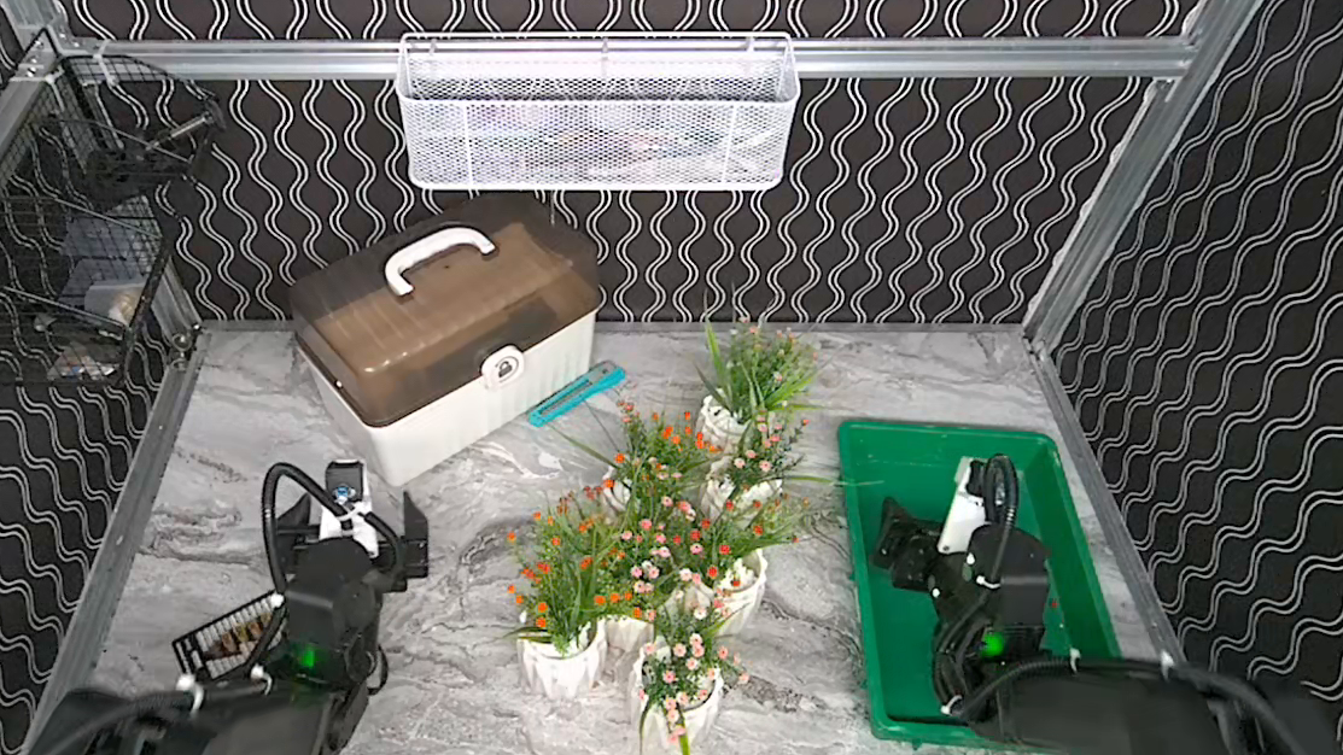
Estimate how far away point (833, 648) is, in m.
0.942
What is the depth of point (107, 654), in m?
0.941
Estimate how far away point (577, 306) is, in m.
1.088
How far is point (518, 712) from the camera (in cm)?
89.8
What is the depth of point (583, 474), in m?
1.075
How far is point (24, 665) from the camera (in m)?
0.925
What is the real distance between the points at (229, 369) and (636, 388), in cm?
53.2
